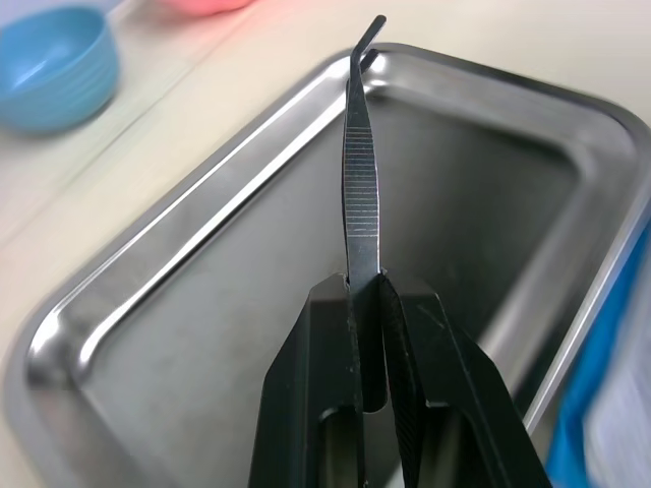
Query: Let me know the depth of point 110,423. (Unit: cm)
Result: The depth is 19.1 centimeters.
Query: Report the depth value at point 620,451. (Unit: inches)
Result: Close to 5.7 inches.
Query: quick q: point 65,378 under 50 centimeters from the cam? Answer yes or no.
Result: yes
